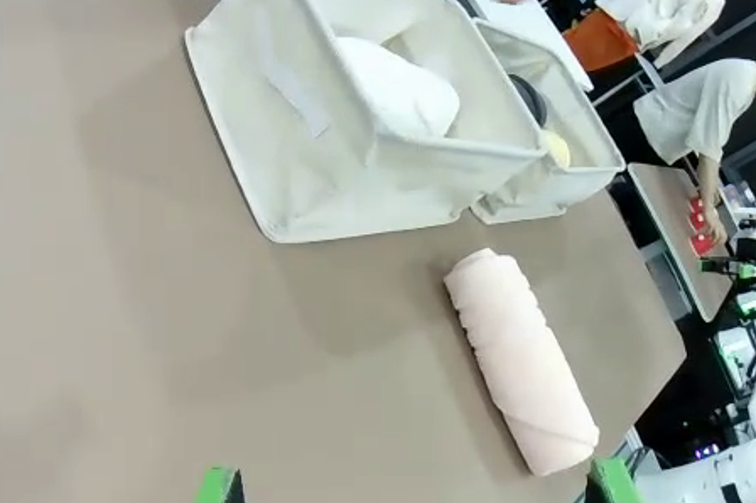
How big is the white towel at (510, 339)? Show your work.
Actual size ~ 21.0 cm
Edge pixels: (472, 255), (570, 467)
Size in the image = sqrt((570 - 472)**2 + (467 - 255)**2) = 234 px
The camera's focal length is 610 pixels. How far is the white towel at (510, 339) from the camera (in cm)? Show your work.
Distance = focal length * actual size / size in the image = 610 * 21.0 / 234 = 54.7 cm
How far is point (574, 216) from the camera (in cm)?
94.4
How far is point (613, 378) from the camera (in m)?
0.784
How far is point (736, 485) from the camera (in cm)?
88.3
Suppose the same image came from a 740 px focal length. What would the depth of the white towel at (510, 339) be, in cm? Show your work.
Distance = focal length * actual size / size in the image = 740 * 21.0 / 234 = 66.4 cm
